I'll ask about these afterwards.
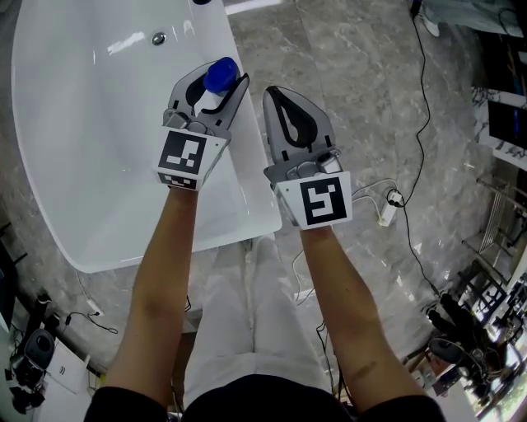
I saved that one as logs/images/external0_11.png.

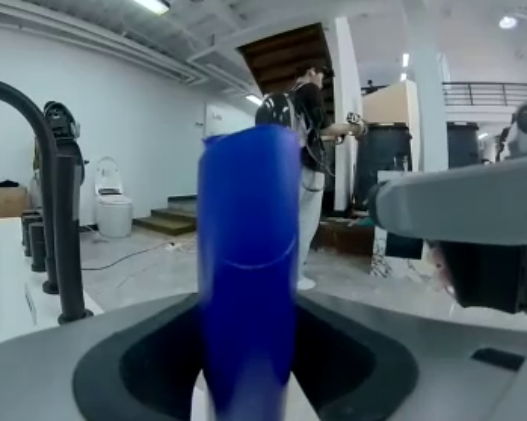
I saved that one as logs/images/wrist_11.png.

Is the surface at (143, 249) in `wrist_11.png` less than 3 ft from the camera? no
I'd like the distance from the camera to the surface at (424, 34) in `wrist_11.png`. 5.1 ft
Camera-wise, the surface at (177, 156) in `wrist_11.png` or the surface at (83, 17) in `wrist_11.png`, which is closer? the surface at (83, 17) in `wrist_11.png`
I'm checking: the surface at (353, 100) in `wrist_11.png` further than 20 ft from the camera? no
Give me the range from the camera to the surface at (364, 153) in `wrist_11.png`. 7.4 ft
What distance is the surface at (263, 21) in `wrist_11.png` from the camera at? 7.3 ft
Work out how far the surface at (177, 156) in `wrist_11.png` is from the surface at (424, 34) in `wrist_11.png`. 12.5 ft
